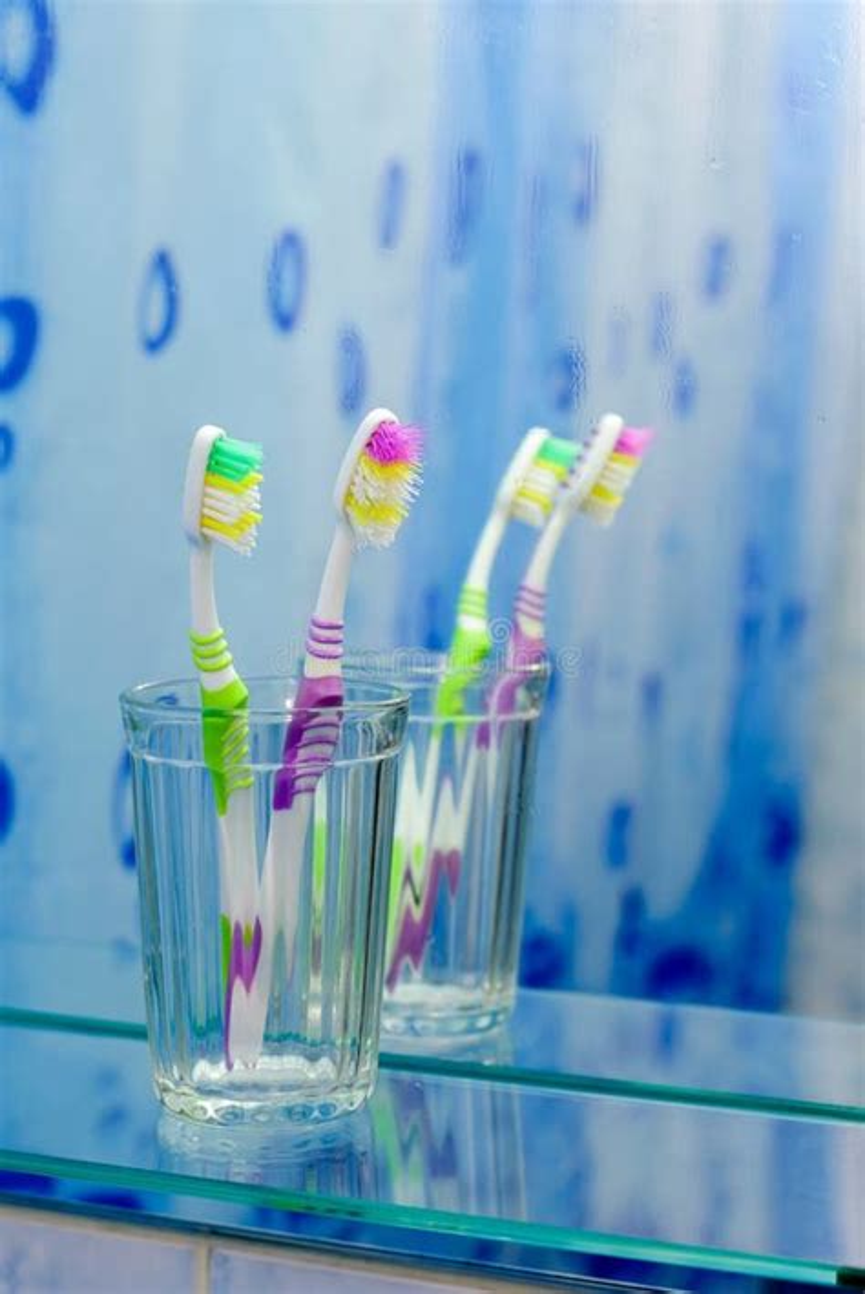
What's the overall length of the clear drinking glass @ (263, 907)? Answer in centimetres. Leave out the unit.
11.2
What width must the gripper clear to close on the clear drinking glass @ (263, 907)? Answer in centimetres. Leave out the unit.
6.2
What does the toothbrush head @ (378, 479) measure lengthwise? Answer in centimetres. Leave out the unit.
3.5
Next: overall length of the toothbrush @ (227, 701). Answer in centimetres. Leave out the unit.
16.1
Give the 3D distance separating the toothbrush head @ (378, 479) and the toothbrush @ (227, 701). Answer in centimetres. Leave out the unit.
6.9
